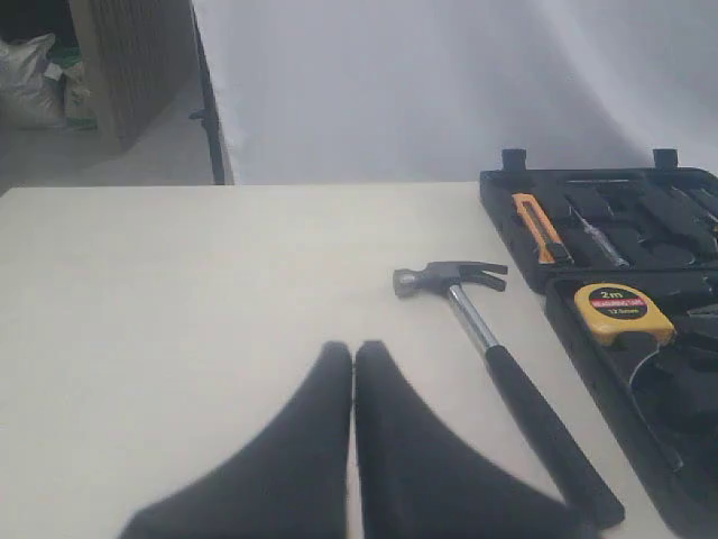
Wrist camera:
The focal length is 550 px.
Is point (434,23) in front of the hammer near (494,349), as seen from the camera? No.
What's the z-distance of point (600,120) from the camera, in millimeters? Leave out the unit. 753
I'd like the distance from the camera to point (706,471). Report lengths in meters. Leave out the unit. 0.302
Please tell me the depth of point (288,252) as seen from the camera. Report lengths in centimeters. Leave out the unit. 54.4
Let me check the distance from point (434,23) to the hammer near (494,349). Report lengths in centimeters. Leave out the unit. 49.1
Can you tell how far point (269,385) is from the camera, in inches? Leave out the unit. 15.2
